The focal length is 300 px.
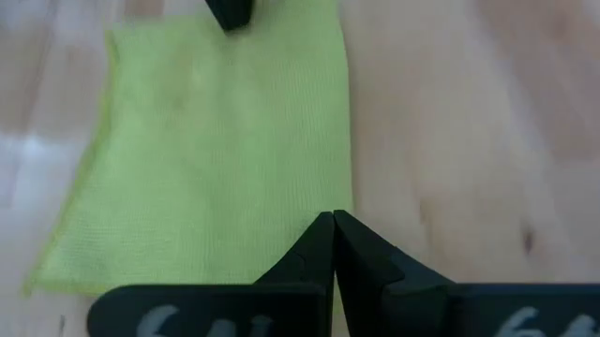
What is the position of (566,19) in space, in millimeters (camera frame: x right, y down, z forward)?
(113, -65, 129)

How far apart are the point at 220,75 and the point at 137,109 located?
5.6cm

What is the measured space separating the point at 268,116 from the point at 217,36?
0.067 metres

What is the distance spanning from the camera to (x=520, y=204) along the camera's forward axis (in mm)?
111

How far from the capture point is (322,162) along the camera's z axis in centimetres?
13.6

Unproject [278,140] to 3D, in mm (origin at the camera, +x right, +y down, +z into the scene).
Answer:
(-11, -15, 145)

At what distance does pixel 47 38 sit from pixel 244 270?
0.887ft

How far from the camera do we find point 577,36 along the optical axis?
0.410 ft

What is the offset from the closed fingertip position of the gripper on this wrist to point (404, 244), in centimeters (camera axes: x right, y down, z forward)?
(2.9, 0.9, 0.8)

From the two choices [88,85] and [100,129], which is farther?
[88,85]

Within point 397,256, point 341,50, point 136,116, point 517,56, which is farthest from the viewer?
point 136,116

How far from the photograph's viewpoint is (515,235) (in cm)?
10.8

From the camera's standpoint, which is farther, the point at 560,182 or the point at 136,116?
the point at 136,116

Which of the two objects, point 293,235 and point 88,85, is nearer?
point 293,235

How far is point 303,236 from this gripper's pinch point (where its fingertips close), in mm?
29

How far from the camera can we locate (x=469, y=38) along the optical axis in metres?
0.139

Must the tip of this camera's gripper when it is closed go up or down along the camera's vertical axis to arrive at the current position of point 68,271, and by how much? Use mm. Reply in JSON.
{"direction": "down", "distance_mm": 34}

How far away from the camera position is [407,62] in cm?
14.4

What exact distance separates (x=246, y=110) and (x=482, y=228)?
0.117 meters

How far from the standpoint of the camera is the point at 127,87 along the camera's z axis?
0.186 m

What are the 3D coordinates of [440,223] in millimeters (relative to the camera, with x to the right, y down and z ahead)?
(53, 20, 116)

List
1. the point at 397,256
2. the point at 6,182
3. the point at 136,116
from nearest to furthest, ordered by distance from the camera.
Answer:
the point at 397,256 → the point at 136,116 → the point at 6,182

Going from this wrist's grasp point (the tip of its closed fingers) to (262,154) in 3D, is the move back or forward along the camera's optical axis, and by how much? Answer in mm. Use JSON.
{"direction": "forward", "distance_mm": 36}

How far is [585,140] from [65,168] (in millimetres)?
268

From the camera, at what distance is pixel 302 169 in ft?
0.451

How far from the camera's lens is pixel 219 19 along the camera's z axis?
0.465ft

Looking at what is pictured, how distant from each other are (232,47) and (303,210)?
0.340 ft
